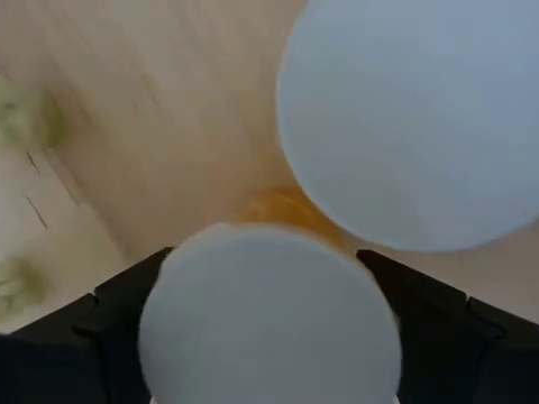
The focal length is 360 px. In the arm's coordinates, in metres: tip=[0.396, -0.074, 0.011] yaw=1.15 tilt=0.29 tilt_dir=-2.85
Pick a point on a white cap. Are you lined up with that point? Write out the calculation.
White cap: pixel (267, 326)
Going straight down, the gripper lands at: (275, 268)
Gap right in the image ~ 0.004 m
Gap up in the image ~ 0.003 m
Image right, in the arm's axes = (cos(yaw), sin(yaw)) = (cos(1.15), sin(1.15)) = (0.408, 0.913)
Image up, in the arm's axes = (-sin(yaw), cos(yaw)) = (-0.913, 0.408)
Move = gap right * image right + gap up * image up = 0.004 * (0.408, 0.913) + 0.003 * (-0.913, 0.408) = (-0.001, 0.005) m
Target = tip + move = (0.396, -0.074) + (-0.001, 0.005) = (0.395, -0.069) m
Distance to move = sqrt((-0.001)**2 + 0.005**2) = 0.005 m
Lined up (within 0.02 m)? 0.005 < 0.02, so yes
